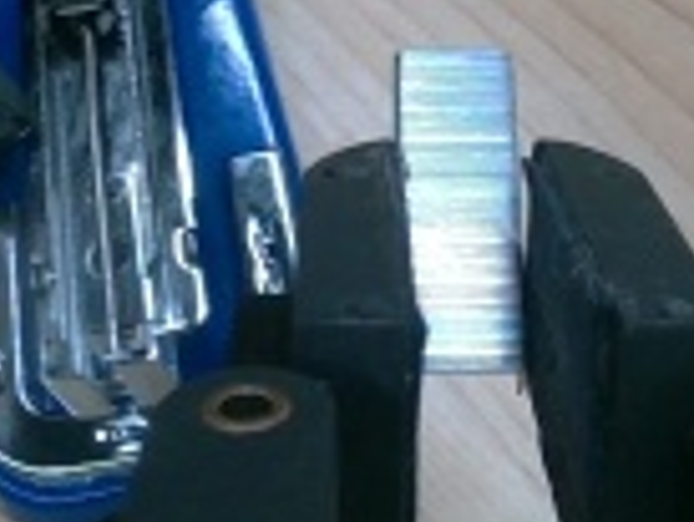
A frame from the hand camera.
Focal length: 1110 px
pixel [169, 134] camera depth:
0.172 m.
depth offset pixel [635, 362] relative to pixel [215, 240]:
-0.099 m.
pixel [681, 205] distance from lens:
0.187 m.
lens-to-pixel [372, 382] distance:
0.075 m.
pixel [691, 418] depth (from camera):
0.074 m.
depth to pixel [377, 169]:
0.093 m.
